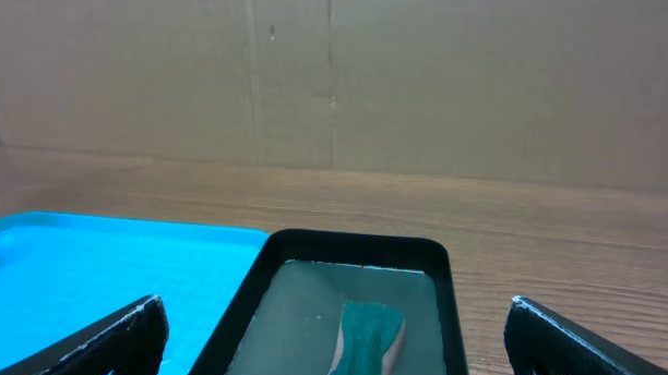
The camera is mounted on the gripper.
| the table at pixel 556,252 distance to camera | 42 centimetres. |
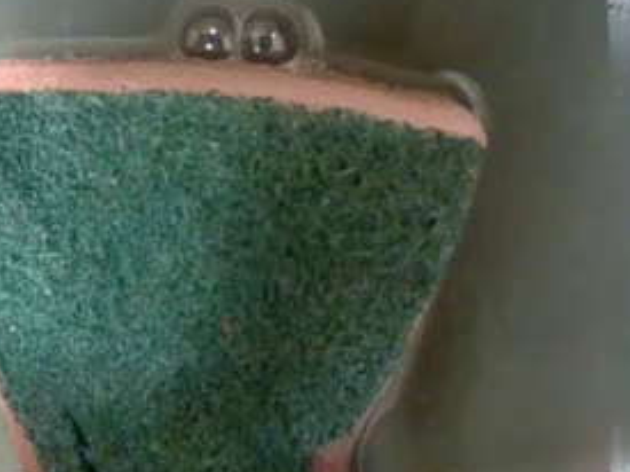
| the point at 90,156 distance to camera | 6 centimetres. |
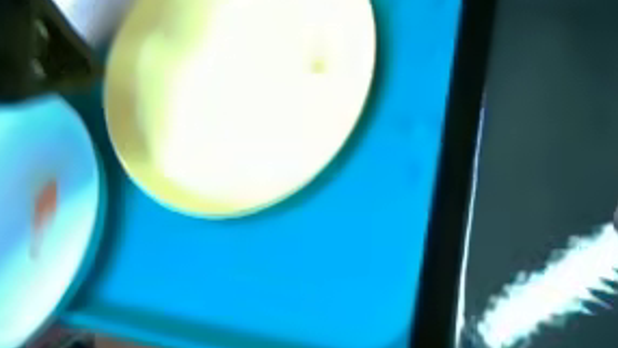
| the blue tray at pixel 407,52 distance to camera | 41 centimetres. |
